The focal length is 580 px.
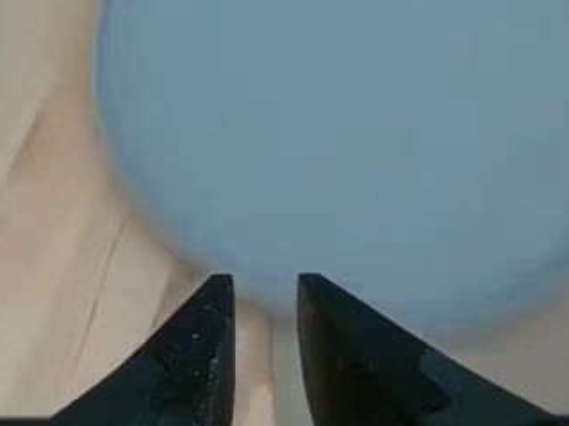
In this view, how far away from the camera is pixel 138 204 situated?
0.244m

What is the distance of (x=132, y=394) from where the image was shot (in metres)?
0.061

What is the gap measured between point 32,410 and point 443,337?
6.90 inches

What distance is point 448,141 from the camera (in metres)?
0.285

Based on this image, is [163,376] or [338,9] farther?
[338,9]

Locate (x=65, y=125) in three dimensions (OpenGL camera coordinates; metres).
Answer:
(-0.106, 0.042, -0.267)

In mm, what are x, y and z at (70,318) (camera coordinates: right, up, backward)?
(-93, -46, -242)

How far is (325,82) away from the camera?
28.6 centimetres

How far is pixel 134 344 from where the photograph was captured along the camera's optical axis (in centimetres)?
24.3

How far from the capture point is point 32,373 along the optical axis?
9.21 inches

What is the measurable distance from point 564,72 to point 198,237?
0.200 meters

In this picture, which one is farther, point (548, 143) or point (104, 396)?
point (548, 143)

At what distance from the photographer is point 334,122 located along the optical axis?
28.1 cm

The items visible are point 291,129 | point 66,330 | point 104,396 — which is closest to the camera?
point 104,396

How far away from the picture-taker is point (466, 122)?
11.38 inches

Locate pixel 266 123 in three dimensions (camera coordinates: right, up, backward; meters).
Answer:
(-0.009, 0.043, -0.276)

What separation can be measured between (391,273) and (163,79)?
0.140 metres

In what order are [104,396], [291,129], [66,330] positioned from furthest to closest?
[291,129], [66,330], [104,396]

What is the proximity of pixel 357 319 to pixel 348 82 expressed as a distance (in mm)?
218

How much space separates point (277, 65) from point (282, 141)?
0.041 metres

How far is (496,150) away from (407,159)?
0.142 feet

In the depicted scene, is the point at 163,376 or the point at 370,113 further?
the point at 370,113

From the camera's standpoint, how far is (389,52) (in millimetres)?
295
